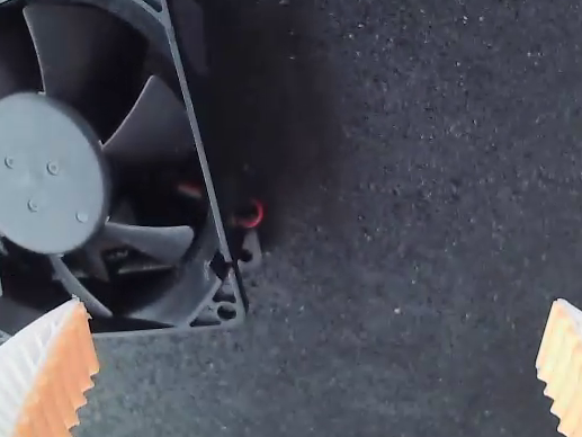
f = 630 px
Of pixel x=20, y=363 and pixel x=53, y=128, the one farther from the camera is pixel x=53, y=128.
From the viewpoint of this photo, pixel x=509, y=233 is 17 centimeters away.
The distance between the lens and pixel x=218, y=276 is 15 centimeters.
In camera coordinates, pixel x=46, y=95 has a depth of 13 centimeters.
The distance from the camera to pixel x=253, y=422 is 21 centimeters.
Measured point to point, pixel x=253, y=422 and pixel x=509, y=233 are 11 centimeters apart.
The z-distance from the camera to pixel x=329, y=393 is 20 centimeters.
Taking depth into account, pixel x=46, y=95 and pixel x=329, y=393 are 13 centimeters apart.
